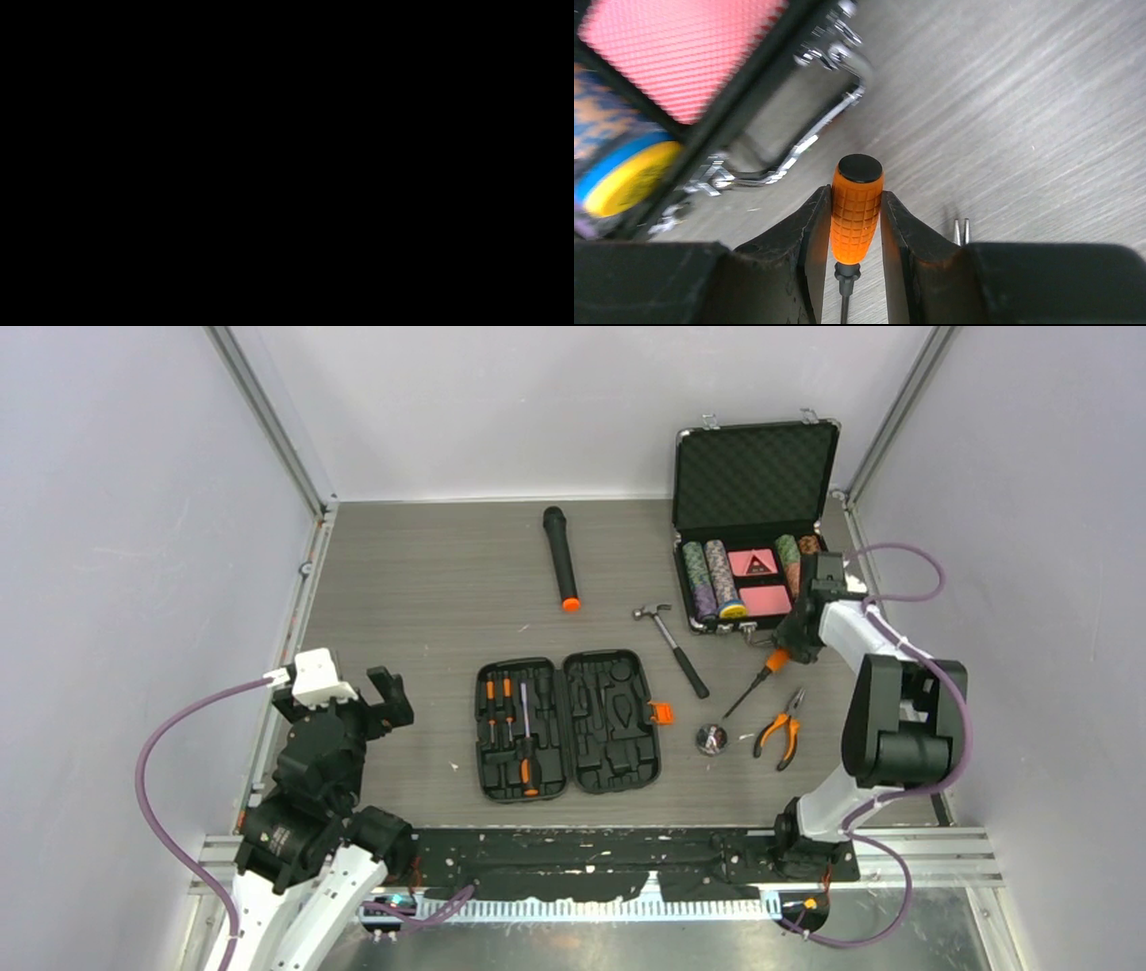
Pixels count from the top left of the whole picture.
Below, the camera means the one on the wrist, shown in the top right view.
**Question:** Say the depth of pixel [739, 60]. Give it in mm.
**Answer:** Approx. 137 mm

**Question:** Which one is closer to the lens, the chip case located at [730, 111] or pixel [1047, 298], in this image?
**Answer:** Pixel [1047, 298]

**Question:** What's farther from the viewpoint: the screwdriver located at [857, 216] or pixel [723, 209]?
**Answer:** Pixel [723, 209]

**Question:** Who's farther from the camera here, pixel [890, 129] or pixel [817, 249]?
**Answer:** Pixel [890, 129]

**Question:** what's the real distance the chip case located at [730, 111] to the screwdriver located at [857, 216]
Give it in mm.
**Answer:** Approx. 78 mm

